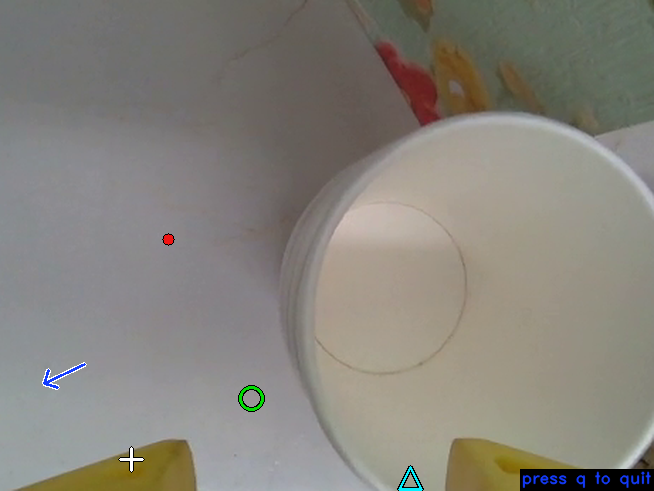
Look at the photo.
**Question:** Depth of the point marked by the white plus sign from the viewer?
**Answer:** 82mm

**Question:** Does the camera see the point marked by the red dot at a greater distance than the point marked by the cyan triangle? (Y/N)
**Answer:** Y

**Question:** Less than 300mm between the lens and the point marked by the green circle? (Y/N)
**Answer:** Y

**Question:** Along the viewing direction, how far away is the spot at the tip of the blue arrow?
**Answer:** 220mm

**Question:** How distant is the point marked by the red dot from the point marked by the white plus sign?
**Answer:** 156mm

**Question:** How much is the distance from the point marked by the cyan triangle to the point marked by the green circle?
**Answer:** 124mm

